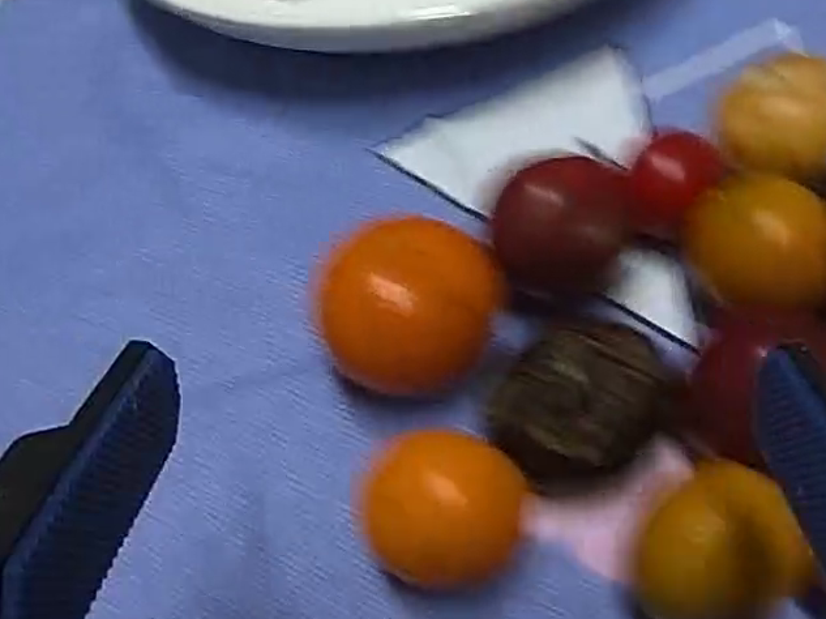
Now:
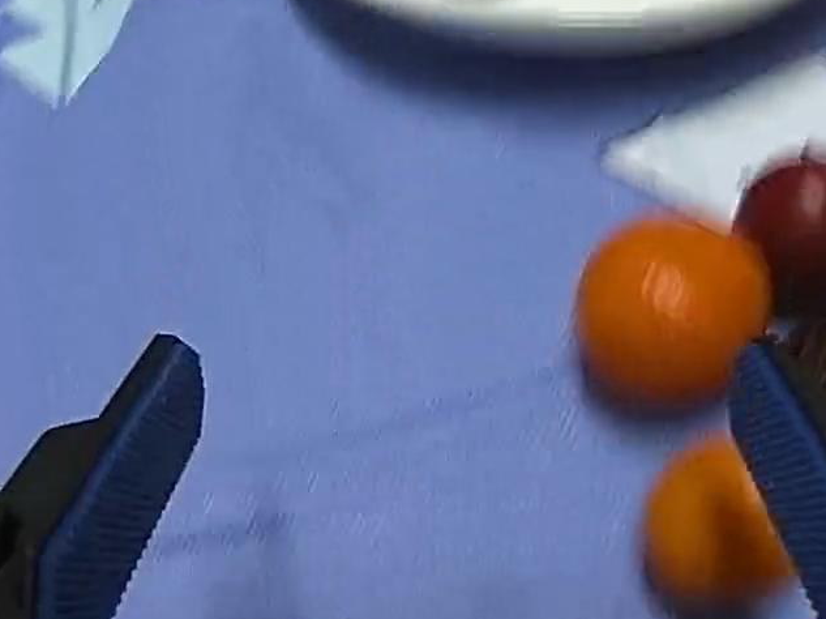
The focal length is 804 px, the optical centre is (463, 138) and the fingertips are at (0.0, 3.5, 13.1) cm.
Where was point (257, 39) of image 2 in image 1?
[96, 42]
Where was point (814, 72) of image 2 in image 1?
[605, 65]
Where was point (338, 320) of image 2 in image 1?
[143, 308]
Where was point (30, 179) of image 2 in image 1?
out of view
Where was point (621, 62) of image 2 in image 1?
[418, 56]
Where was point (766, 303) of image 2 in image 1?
[501, 300]
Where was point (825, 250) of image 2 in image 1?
[554, 250]
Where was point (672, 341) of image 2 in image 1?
[391, 334]
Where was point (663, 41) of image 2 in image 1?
[451, 36]
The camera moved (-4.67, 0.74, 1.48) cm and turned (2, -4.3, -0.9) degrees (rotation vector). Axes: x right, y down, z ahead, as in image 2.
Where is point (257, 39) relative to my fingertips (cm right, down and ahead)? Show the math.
Match in image 1: (96, 42)
Lens distortion: too large to triangulate
Depth by eye ≈ 30.4 cm
Right of the camera ≈ -8.0 cm
Down from the camera ≈ -3.8 cm
From the fingertips = (right, down, depth) - fingertips = (-8.0, -3.8, 30.4) - (0.0, 3.5, 13.1) = (-8.0, -7.3, 17.3) cm
If I closed now, would that point be between the fingertips? no
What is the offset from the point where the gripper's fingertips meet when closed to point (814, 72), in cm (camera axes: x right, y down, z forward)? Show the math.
Match in image 1: (605, 65)
Lens distortion: too large to triangulate
Depth by eye ≈ 24.6 cm
Right of the camera ≈ 11.5 cm
Down from the camera ≈ -2.2 cm
From the fingertips = (right, down, depth) - fingertips = (11.5, -2.2, 24.6) - (0.0, 3.5, 13.1) = (11.5, -5.7, 11.5) cm
If I closed now, would that point be between the fingertips? no
